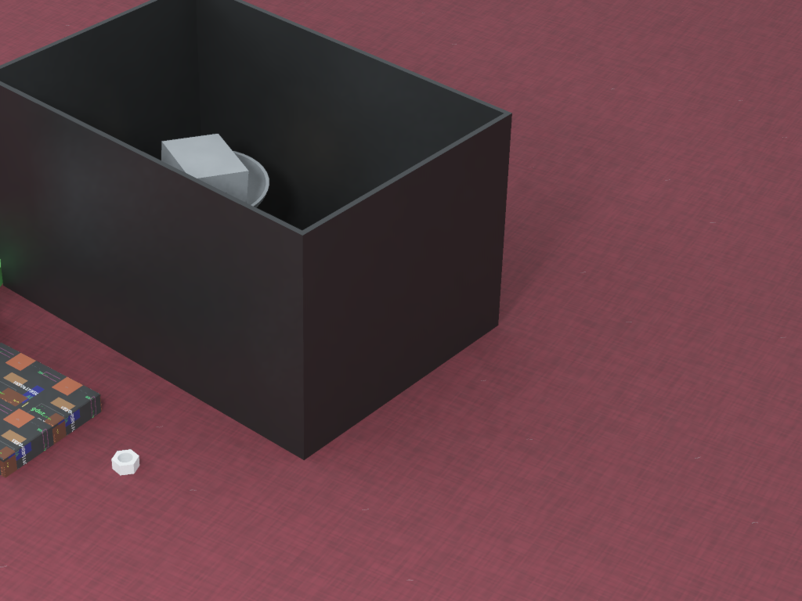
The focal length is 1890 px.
Which is farther from the spot the photo was taken from, point (x=634, y=80) or the box at pixel (x=37, y=408)?
(A) point (x=634, y=80)
(B) the box at pixel (x=37, y=408)
Answer: A
Which has the larger distance to the camera, point (x=476, y=87) or the nut at pixel (x=125, y=462)?
(A) point (x=476, y=87)
(B) the nut at pixel (x=125, y=462)
Answer: A
how far between the nut at pixel (x=125, y=462) and the box at pixel (x=37, y=408)
(A) 0.03 m
(B) 0.09 m
(C) 0.05 m
(D) 0.17 m
Answer: B
Camera-to-point (x=482, y=118) range?
(A) 0.90 m
(B) 1.62 m
Answer: B
What's the z-distance of point (x=194, y=267) from the camera?
(A) 0.62 m
(B) 0.98 m
(C) 2.43 m
(D) 1.54 m
Answer: D
